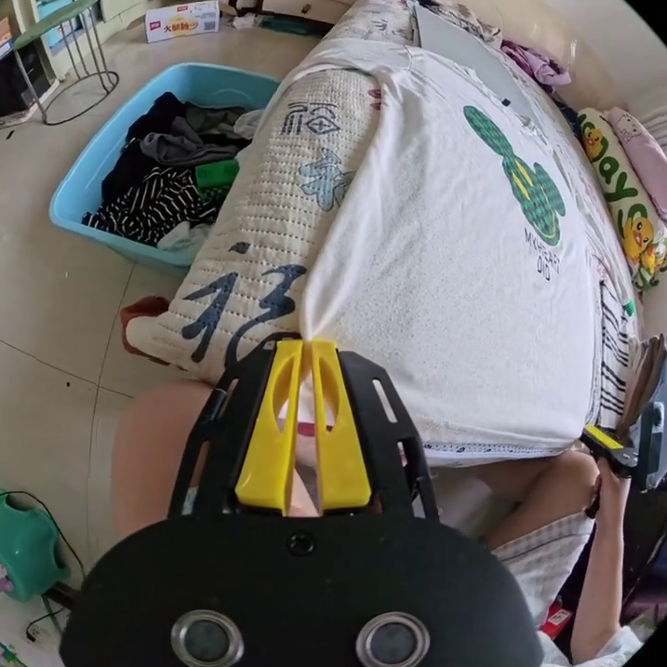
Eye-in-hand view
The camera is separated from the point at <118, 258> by 514 mm.
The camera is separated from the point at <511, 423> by 232 mm.
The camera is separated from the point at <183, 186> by 425 mm.
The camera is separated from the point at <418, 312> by 200 mm.
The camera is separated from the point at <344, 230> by 187 mm.
